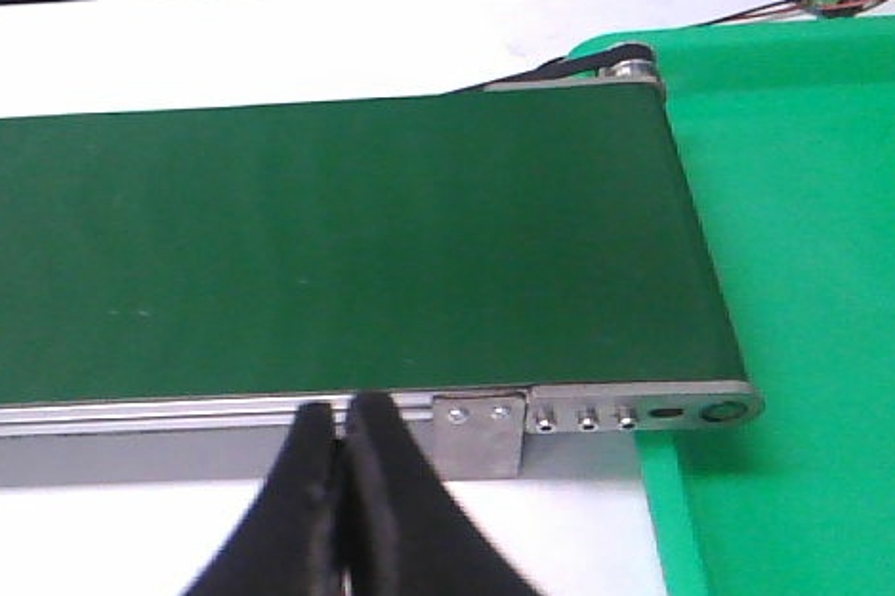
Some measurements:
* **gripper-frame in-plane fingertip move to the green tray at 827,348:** right: 20.4 centimetres, down: 12.5 centimetres
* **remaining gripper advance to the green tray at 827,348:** 26.1 centimetres
